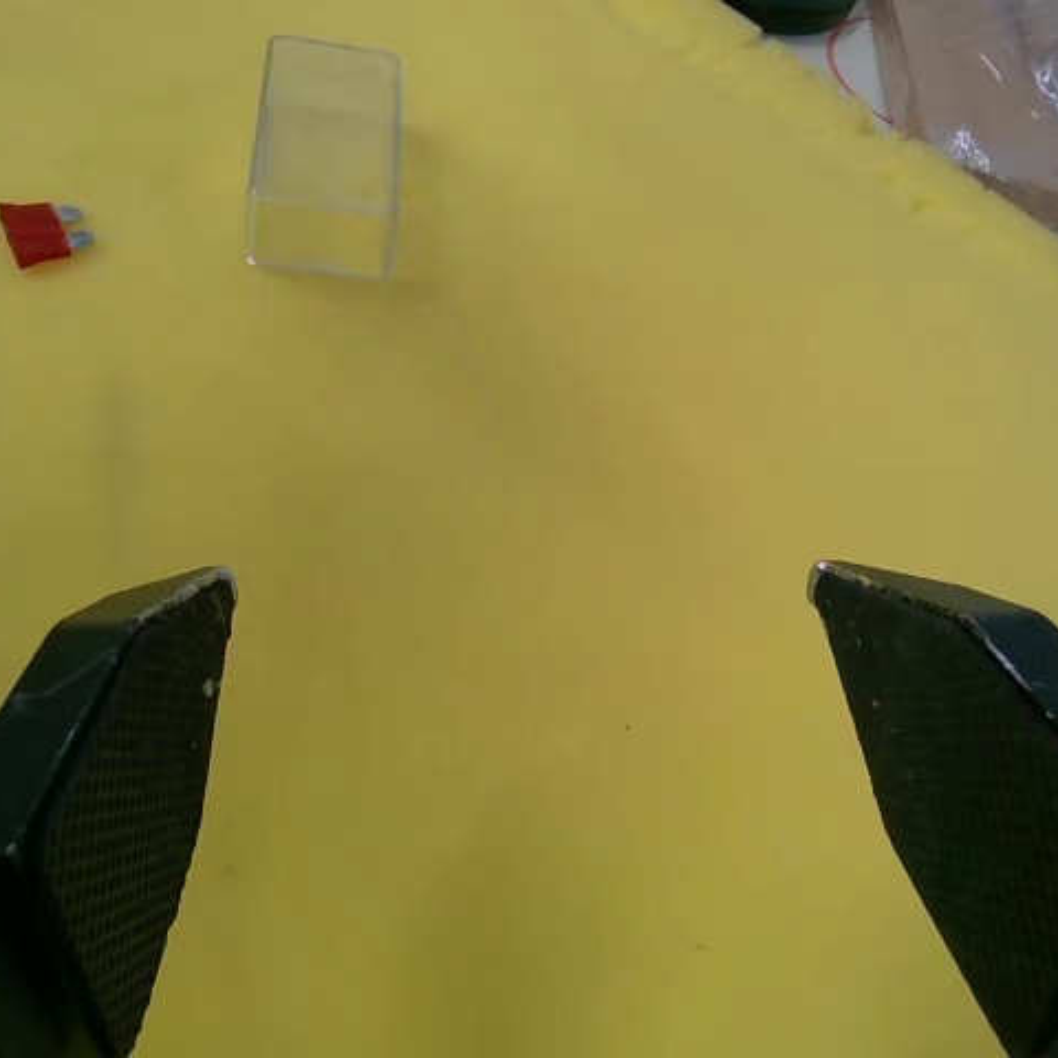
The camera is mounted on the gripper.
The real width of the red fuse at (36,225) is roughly twenty millimetres.
